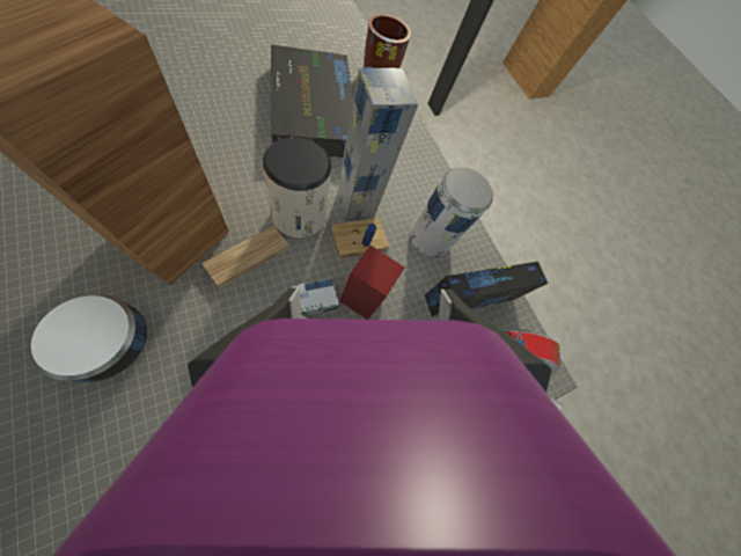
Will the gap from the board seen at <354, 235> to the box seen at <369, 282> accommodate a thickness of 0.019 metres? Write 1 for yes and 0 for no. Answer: 1
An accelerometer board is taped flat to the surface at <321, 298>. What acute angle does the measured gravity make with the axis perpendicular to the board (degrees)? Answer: 0
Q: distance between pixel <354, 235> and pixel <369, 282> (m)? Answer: 0.137
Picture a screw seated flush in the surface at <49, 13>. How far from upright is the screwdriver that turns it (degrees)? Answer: 0
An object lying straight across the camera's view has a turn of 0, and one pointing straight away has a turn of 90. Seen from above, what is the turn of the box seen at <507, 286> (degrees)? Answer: 14
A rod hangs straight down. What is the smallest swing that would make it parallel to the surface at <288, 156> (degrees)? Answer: 90
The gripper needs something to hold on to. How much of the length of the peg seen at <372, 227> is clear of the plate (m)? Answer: 0.041
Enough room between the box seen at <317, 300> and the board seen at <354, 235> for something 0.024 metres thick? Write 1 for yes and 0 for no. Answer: 1
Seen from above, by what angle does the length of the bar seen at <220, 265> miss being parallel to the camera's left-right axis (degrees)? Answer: 40
